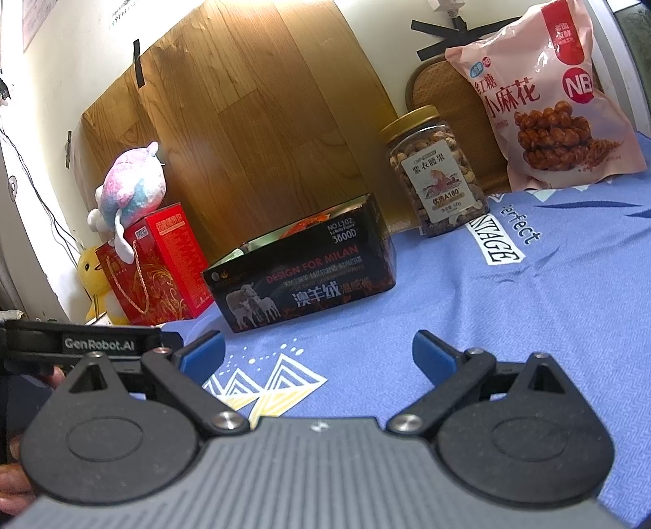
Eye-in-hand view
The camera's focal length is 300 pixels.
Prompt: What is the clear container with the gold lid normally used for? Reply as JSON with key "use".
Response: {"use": "storing food"}

Prompt: Report the depth value at the pink snack bag at (549, 102).
Response: That's 229 millimeters.

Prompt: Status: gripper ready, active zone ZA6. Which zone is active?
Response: Zone ZA6

Prompt: Is the nut jar at (440, 175) nearer to the camera than the surface at (376, 409), or the other way round?
Response: the surface at (376, 409)

Prompt: how far is the pink snack bag at (549, 102) from the surface at (377, 85) in real life
Response: About 244 millimeters, straight-line.

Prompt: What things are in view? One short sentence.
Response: A plush toy, a red box, a black box, a jar of nuts, a pink snack bag, wooden boards and a blue cloth are in view, along with the gripper.

Prompt: Seen from the camera, which is farther off, the surface at (547, 370) or the surface at (262, 91)?
Response: That's the surface at (262, 91).

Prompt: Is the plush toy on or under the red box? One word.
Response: on

